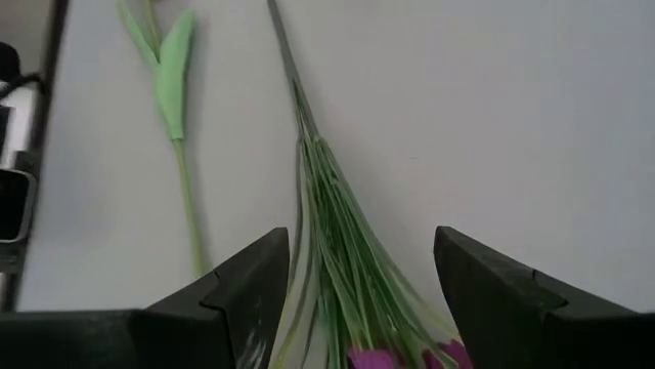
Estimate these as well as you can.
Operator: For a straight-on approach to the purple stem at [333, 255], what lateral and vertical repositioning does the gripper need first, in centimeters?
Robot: left 1.0 centimetres, then down 4.6 centimetres
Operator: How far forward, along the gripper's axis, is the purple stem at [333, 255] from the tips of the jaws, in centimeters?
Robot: approximately 6.4 centimetres
